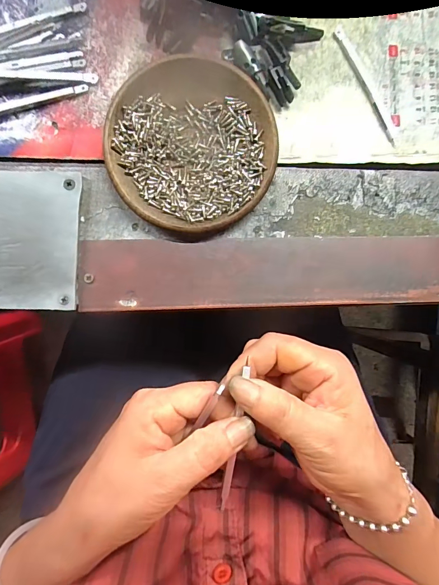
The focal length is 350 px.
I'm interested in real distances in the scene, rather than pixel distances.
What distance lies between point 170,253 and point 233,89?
121 millimetres

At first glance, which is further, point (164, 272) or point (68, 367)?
point (68, 367)

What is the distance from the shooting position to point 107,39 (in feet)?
0.827

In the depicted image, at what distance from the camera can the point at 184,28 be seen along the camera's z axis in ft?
0.821

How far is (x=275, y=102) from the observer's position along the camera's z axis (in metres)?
0.258

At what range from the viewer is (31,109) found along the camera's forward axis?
248 mm

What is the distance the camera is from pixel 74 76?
0.812 ft

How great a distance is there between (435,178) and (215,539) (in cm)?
31.8

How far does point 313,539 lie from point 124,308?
23.1 centimetres

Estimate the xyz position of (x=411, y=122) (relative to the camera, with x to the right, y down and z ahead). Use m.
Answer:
(0.142, -0.126, 0.262)

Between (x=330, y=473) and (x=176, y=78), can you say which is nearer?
(x=330, y=473)

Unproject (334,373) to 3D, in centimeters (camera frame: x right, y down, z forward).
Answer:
(6.8, 4.7, 20.7)

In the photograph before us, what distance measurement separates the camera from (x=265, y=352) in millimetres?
213

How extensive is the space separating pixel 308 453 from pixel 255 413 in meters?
0.036

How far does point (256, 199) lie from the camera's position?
0.242 meters

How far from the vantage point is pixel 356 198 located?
263 mm

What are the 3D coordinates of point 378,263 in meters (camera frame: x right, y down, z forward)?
(0.117, -0.022, 0.259)

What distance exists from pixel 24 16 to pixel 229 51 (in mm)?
145

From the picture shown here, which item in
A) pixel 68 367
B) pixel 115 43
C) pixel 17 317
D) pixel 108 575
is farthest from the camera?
pixel 17 317

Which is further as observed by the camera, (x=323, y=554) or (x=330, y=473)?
(x=323, y=554)

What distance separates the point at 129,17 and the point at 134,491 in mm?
309

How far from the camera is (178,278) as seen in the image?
252mm

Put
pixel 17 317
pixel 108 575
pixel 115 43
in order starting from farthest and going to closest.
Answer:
pixel 17 317
pixel 115 43
pixel 108 575
